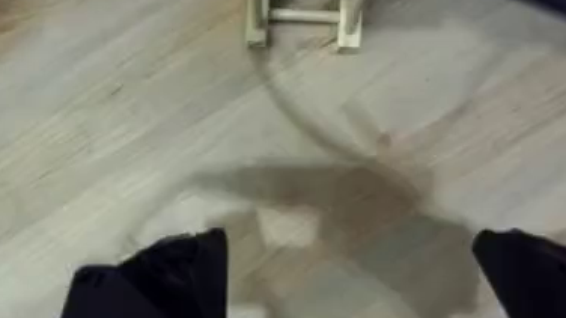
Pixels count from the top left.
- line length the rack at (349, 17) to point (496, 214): 176 mm
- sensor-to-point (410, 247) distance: 404 mm
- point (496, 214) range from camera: 408 mm
